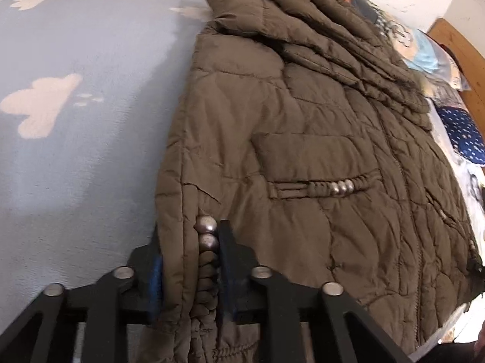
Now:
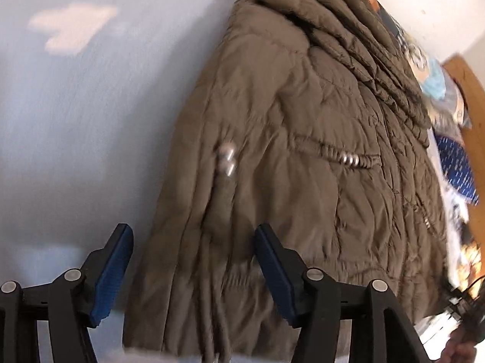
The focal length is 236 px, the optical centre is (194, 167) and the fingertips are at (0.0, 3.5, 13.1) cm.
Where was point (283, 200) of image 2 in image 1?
[269, 259]
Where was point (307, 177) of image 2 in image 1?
[291, 226]
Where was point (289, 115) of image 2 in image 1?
[265, 160]
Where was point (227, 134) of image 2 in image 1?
[205, 200]
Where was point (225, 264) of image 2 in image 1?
[214, 338]
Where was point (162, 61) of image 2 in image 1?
[129, 126]
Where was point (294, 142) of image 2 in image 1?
[275, 189]
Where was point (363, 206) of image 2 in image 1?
[361, 236]
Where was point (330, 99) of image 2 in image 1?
[312, 123]
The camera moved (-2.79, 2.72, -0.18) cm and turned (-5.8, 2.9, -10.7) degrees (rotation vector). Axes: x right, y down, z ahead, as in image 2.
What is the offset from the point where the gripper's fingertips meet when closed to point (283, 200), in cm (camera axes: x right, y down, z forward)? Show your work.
Match in image 1: (269, 259)
Lens distortion: significant, but it mostly cancels in the depth
Without the rotation = (269, 259) rotated by (5.8, -2.9, 10.7) degrees = (238, 242)
Shift in x = 238 - 283 = -45 px
Pixels from centre = 238 - 194 = 44 px
Depth = (focal length * move right - pixels from centre * move ahead) / shift = (236 * (-2.79) - 44 * (-0.18)) / (-45) = (-658.44 - (-7.92)) / (-45) = -650.52 / (-45) = 14.5 cm
Right of the camera ~ 5.8 cm
Down from the camera ~ 2.1 cm
From the fingertips = (right, down, depth) - fingertips = (5.8, 2.1, 14.5) - (0.0, 3.5, 13.1) = (5.8, -1.4, 1.4) cm
Between the fingers? no
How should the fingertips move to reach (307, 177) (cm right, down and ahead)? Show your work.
Match in image 1: (291, 226)
Lens distortion: small
Without the rotation = (291, 226) rotated by (5.8, -2.9, 10.7) degrees = (265, 216)
Shift in x = 265 - 307 = -42 px
Pixels from centre = 265 - 194 = 71 px
Depth = (focal length * move right - pixels from centre * move ahead) / shift = (236 * (-2.79) - 71 * (-0.18)) / (-42) = (-658.44 - (-12.78)) / (-42) = -645.66 / (-42) = 15.4 cm
Right of the camera ~ 8.0 cm
Down from the camera ~ 0.7 cm
From the fingertips = (right, down, depth) - fingertips = (8.0, 0.7, 15.4) - (0.0, 3.5, 13.1) = (8.0, -2.8, 2.3) cm
Between the fingers? no
